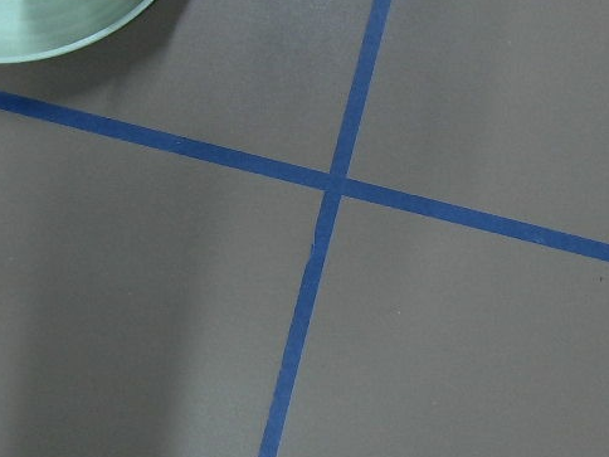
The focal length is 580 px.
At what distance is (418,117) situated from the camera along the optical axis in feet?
1.129

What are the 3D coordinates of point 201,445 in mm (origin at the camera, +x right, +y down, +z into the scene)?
(-59, 125, 331)

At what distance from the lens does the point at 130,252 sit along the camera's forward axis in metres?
0.327

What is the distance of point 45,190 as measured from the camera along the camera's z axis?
0.322 metres

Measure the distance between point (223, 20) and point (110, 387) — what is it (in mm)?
220

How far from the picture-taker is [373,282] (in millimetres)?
341

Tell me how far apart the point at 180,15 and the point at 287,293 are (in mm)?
171

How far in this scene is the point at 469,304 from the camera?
1.139 ft

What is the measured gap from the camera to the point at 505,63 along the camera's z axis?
0.349m

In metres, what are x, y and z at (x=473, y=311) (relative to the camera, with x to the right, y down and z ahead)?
(0.099, 0.049, 0.347)

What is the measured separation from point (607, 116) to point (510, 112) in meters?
0.059

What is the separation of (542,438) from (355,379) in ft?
0.386

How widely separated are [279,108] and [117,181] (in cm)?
10.2

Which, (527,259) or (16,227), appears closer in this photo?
(16,227)

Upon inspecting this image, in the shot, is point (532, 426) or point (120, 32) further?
point (532, 426)

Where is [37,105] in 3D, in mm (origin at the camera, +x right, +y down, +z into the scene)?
(-152, -70, 321)

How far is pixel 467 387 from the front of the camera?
34.7 cm

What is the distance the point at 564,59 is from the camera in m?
0.353

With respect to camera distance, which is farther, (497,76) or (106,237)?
(497,76)

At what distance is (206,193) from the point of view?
0.331 metres

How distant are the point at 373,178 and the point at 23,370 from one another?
0.751 ft
